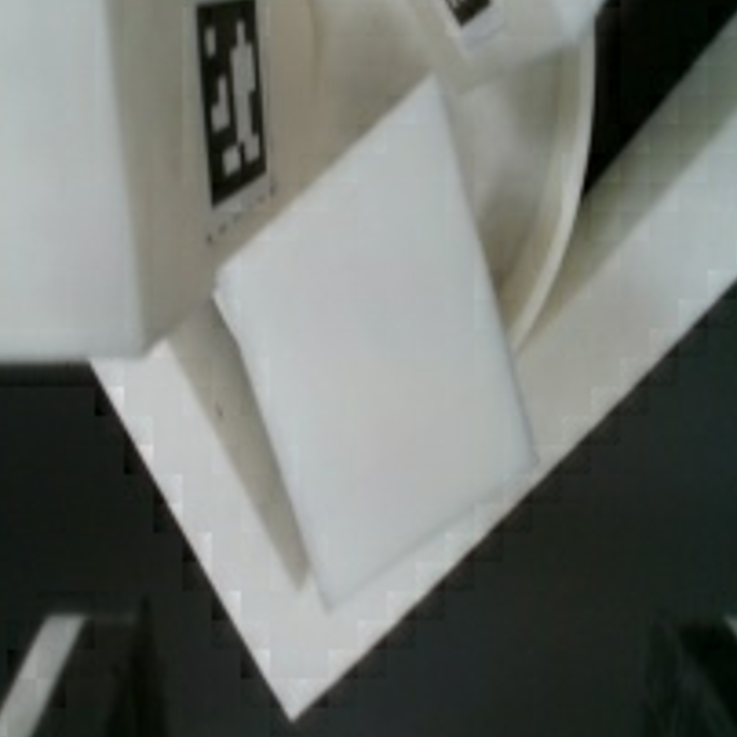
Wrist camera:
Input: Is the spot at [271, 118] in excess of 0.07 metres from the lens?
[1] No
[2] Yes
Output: 2
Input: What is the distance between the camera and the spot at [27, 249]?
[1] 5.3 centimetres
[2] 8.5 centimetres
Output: 2
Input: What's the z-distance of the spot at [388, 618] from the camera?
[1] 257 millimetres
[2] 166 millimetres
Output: 2
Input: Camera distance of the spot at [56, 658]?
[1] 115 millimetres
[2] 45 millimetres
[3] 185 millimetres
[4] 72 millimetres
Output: 4
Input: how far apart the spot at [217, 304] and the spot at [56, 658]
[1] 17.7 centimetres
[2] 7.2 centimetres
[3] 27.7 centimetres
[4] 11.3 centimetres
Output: 4
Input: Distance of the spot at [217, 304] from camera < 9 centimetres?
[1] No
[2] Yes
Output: 1
